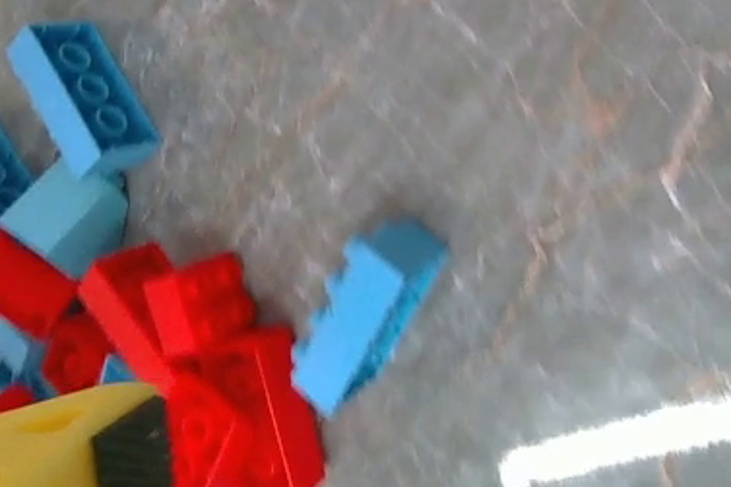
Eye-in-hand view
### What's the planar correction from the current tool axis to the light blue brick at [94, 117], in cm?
left 14.5 cm; down 5.5 cm

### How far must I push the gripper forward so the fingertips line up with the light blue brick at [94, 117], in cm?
20.6 cm

